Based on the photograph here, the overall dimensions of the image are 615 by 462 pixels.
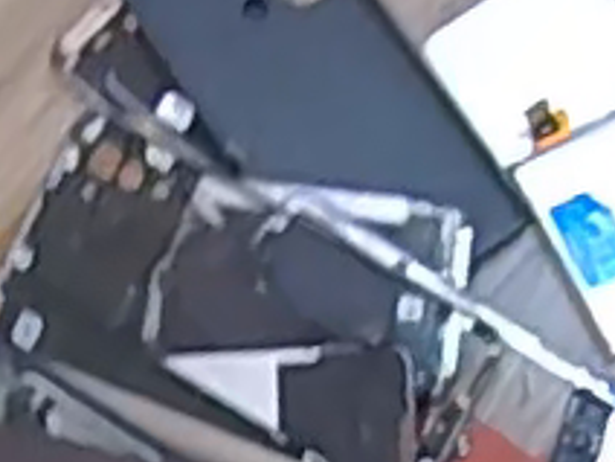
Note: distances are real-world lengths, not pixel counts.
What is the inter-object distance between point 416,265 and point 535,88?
0.089 meters

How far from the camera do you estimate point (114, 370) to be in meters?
0.540

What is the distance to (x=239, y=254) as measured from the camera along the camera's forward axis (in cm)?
54.7

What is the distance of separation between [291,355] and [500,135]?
0.433ft

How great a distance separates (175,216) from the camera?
0.552m

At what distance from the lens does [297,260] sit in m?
0.568

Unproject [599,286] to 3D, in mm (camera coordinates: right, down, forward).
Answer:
(101, 19, 588)

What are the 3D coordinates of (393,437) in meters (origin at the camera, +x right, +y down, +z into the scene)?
(0.025, 0.061, 0.503)

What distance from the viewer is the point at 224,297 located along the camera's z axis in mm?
545

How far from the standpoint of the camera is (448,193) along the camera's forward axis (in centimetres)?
59.4

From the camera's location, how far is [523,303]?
1.929 ft

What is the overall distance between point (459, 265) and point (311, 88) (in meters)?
0.093

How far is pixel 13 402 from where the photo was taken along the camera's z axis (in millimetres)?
540

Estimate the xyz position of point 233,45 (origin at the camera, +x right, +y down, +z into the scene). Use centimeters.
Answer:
(-2.7, -6.7, 62.1)

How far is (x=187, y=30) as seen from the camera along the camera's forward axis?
623mm

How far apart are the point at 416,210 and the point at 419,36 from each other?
0.264 ft
